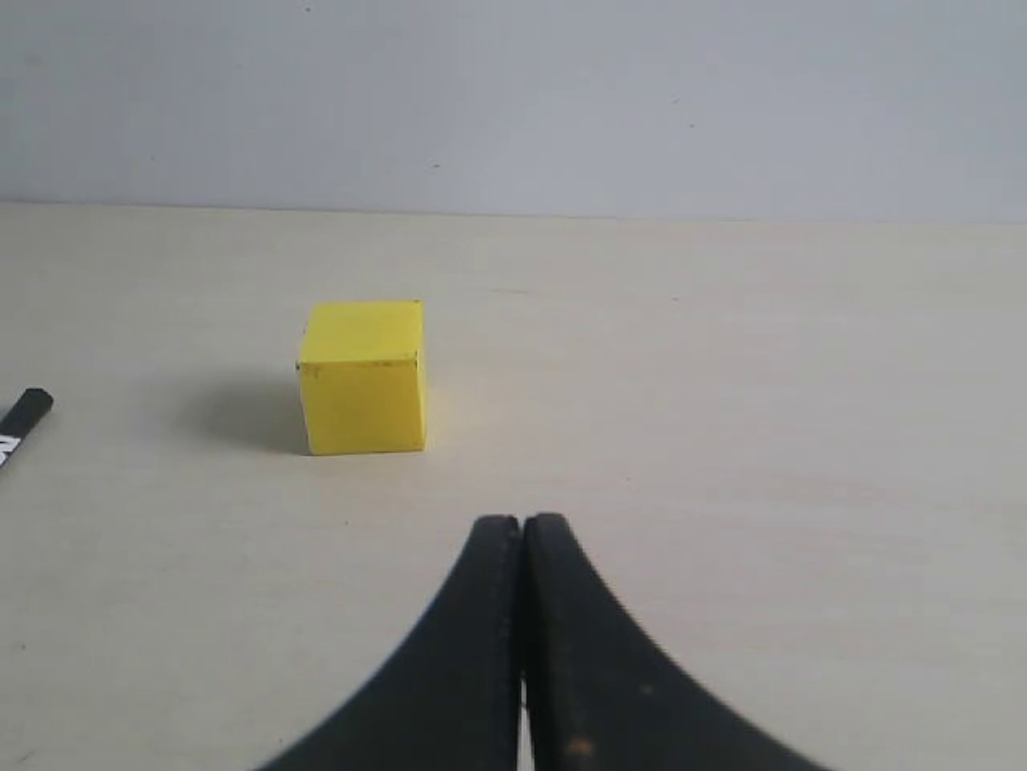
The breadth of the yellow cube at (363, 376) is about 2.3 inches.
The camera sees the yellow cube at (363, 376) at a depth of 14.7 inches.
